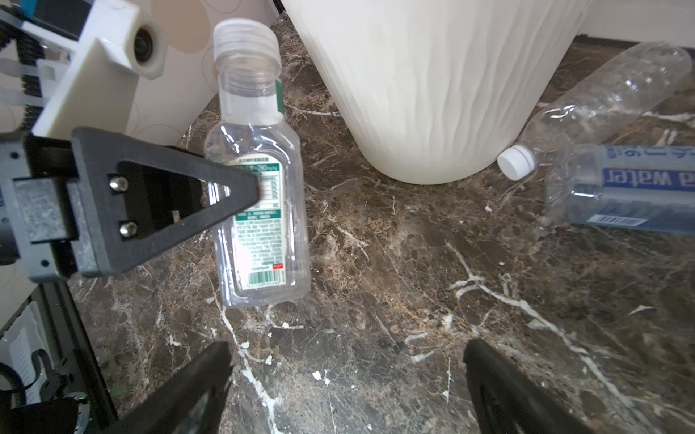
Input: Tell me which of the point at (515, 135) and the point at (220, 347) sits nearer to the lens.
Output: The point at (220, 347)
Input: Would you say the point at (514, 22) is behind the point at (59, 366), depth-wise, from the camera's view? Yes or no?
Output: No
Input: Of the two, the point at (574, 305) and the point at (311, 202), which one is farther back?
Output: The point at (311, 202)
